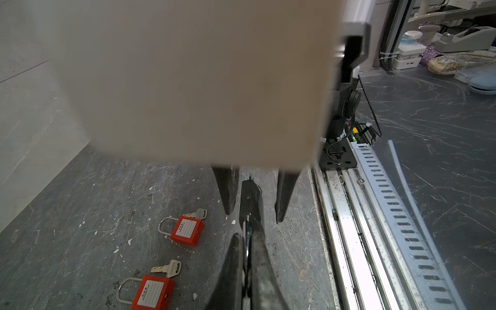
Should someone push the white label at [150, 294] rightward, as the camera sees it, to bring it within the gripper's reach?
Yes
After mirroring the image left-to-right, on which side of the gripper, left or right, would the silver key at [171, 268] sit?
Right
